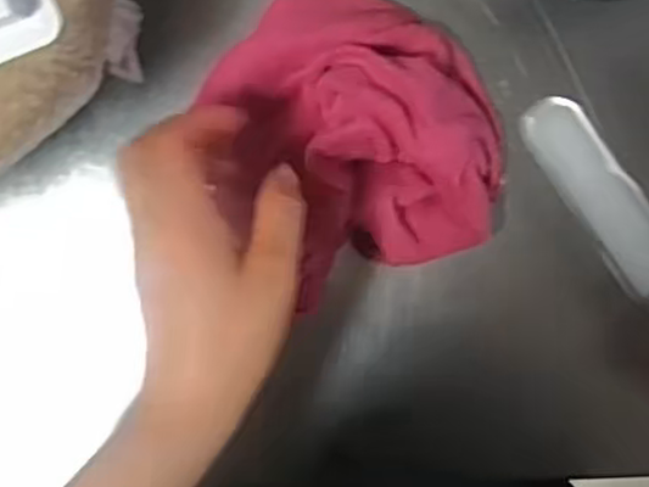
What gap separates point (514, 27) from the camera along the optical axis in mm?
476

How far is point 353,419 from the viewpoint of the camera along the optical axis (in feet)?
1.508

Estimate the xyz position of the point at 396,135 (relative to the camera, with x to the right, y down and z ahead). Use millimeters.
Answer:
(36, -53, 441)

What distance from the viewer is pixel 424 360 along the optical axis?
45.7 centimetres

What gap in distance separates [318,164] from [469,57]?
0.099 m

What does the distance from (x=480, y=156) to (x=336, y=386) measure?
0.135m

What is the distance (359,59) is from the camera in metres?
0.446

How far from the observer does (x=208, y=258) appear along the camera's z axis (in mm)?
380

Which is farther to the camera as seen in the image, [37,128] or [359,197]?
[359,197]

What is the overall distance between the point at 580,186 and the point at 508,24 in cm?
15.7

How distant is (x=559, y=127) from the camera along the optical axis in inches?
13.86

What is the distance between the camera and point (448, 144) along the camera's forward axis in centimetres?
44.3

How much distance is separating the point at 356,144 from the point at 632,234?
148mm

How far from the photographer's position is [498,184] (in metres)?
0.463

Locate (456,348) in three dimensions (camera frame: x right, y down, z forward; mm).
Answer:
(67, 53, 453)

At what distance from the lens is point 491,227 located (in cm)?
45.8

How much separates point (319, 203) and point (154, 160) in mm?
96

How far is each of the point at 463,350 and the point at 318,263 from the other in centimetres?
8.5

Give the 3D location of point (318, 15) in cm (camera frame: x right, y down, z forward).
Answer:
(-0.3, -11.7, 45.4)
